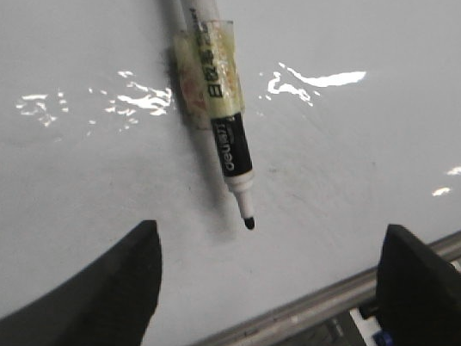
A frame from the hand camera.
Question: how far up or down should you move the gripper, in its own frame, to line up on the marker located at [213, 89]?
Answer: Up 2.5 centimetres.

Question: How far does the hand have to reach forward to get level with the marker located at [213, 89]?
Answer: 8.1 centimetres.

Question: For the next grasp on the marker located at [213, 89], shift left or shift right?
Answer: Left.

